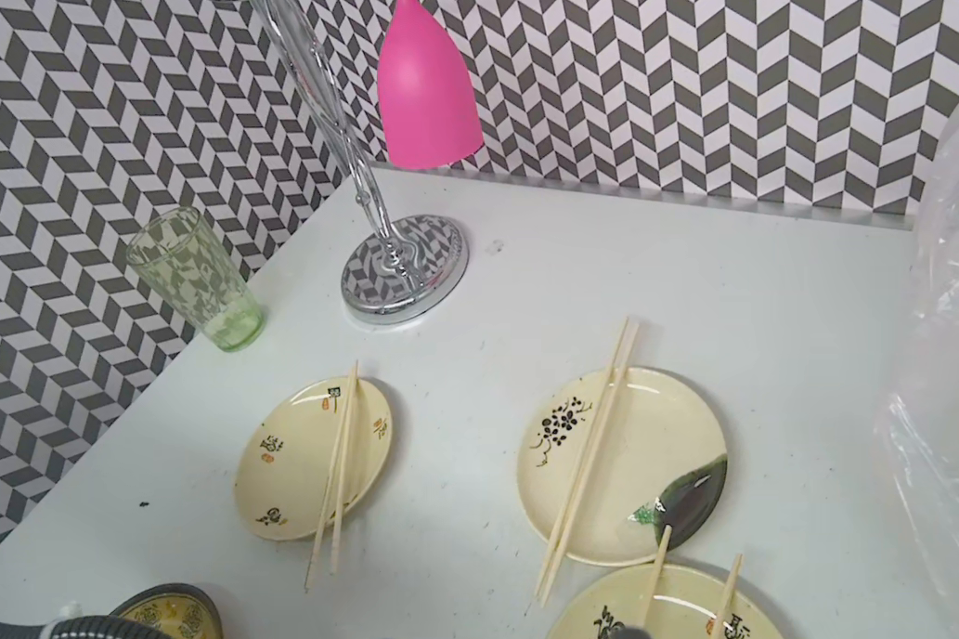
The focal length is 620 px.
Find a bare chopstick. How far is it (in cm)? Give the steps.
Location: (617, 383)
Edges: (541, 600), (636, 323)
Size in pixels = √((636 - 541)² + (600 - 323)²) = 293 px
Real size ≈ 23.3 cm
Distance from the camera = focal length · real size / size in pixels = 620 · 23.3 / 293 = 49.3 cm
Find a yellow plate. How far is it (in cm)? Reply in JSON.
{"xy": [667, 436], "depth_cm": 46.7}
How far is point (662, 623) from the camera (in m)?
0.38
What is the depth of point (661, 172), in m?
0.64
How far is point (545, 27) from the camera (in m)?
0.60
